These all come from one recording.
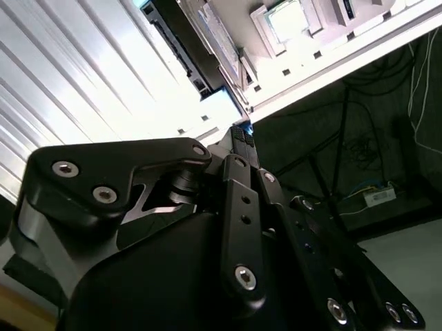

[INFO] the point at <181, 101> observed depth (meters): 0.358
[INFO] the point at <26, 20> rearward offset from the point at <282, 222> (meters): 0.214
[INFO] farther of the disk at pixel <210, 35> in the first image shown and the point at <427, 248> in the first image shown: point at <427, 248> in the first image shown
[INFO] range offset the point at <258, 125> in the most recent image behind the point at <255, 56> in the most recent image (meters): 0.959
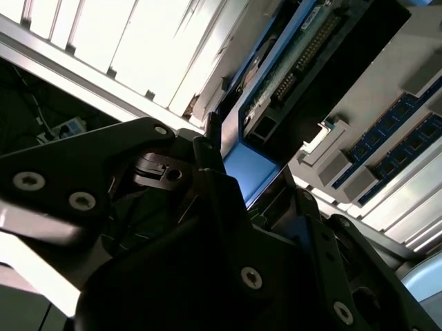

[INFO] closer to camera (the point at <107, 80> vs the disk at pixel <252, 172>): disk at pixel <252, 172>
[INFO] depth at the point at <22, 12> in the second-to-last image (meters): 0.305
